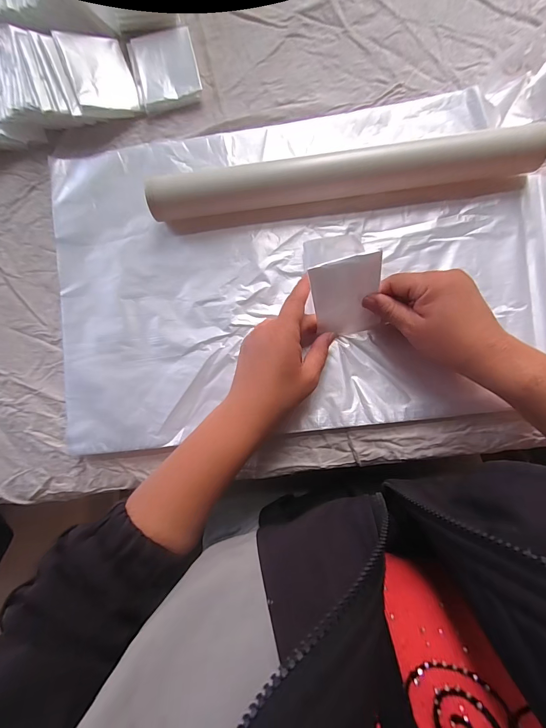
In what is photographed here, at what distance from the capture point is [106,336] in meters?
0.345

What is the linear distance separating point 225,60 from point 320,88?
0.112m

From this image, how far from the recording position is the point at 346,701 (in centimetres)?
11.0

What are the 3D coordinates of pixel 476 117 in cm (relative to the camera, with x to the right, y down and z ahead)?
(19.6, -23.7, 32.6)

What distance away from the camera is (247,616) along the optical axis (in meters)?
0.172

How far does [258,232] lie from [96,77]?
23.9cm

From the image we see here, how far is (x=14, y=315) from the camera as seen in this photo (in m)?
0.359

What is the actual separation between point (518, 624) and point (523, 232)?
1.065ft

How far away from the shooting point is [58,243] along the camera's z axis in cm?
35.2

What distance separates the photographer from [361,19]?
36.2cm

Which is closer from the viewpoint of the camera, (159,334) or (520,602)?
(520,602)

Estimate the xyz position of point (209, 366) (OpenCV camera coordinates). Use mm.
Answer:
(-62, 2, 333)

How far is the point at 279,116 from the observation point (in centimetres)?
35.8

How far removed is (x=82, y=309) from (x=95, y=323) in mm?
20

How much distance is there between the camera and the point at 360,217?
0.337 meters

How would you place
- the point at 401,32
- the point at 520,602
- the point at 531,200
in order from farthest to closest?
the point at 401,32 > the point at 531,200 > the point at 520,602

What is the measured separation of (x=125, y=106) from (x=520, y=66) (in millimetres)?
410

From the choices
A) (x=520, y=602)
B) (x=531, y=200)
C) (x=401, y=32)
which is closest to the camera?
(x=520, y=602)

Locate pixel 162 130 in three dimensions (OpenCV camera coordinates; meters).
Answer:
(-0.121, -0.256, 0.370)

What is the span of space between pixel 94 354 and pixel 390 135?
0.369 metres

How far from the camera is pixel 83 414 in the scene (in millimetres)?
333

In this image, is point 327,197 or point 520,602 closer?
point 520,602

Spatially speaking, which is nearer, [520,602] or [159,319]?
[520,602]
